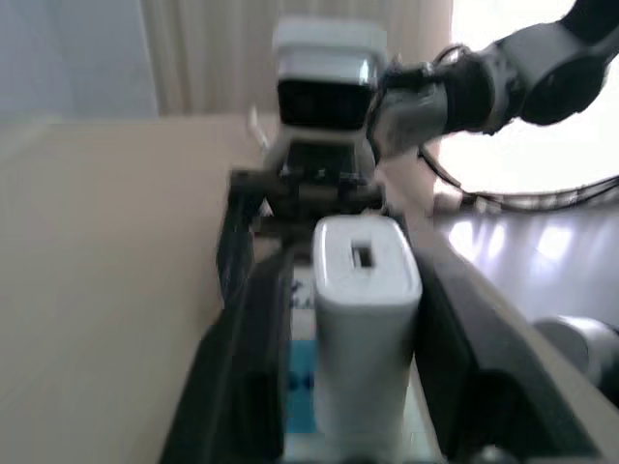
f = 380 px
From where this photo was taken, how far away is the charger at column 367, row 291? Reply in plain English.
The charger at column 367, row 291 sits about 80 mm away.
In this picture, how far from the camera is pixel column 604, row 442? Reply in plain English.
It's about 123 mm away.
So how far away from us is pixel column 364, row 387 in this picture? Reply in plain English.
It's 84 mm away.
Work out how far pixel column 585, row 327 is from the charger at column 367, row 291. Reply in plain English.
Roughly 320 mm.
What's the camera depth reading for pixel column 585, row 327? Reply in plain English.
About 309 mm.
